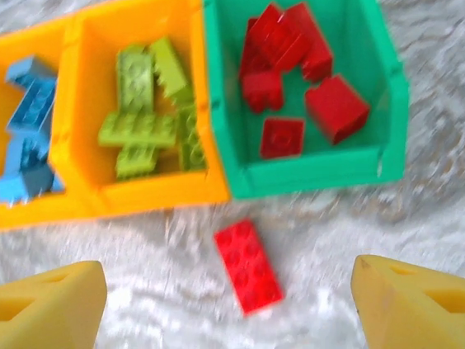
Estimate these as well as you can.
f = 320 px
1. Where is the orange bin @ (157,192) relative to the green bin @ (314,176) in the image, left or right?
Left.
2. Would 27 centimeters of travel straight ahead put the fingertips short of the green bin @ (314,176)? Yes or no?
No.
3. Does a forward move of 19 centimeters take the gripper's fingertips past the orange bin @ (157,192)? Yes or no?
Yes.
